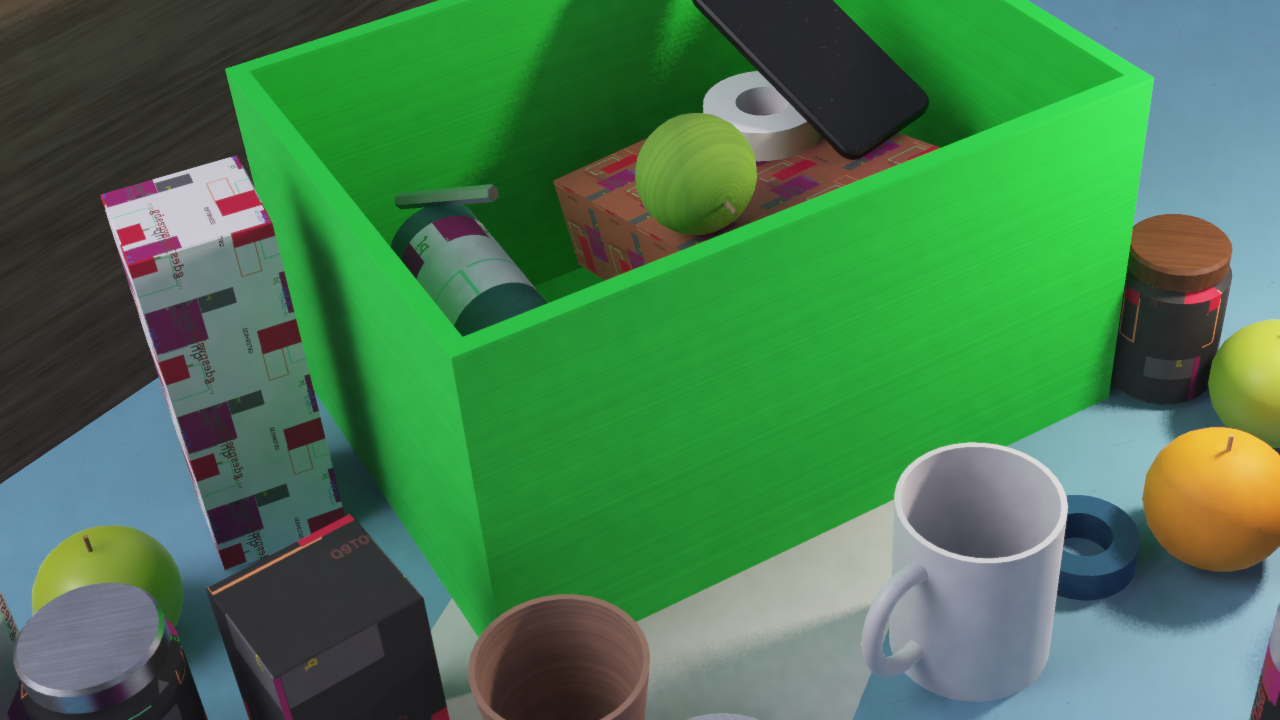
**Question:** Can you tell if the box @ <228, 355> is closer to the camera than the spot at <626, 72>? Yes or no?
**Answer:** Yes.

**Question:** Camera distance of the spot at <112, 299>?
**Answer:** 130.5cm.

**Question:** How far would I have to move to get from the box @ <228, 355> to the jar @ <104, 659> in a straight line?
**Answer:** 20.1cm.

